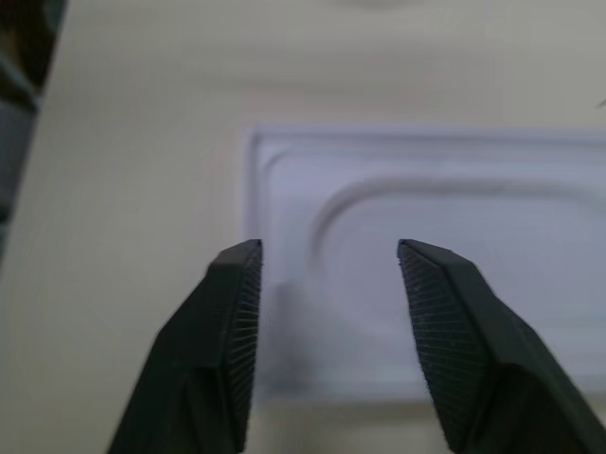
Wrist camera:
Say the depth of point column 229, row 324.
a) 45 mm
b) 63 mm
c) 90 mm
b
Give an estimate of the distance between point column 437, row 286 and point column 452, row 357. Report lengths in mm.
14 mm
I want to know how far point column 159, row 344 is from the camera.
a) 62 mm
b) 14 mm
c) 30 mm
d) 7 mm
a
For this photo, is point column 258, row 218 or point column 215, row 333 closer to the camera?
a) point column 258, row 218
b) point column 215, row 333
b
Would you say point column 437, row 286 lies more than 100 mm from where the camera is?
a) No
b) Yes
a
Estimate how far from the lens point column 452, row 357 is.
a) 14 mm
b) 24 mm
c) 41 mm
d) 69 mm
d
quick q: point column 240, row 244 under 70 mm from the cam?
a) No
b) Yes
a
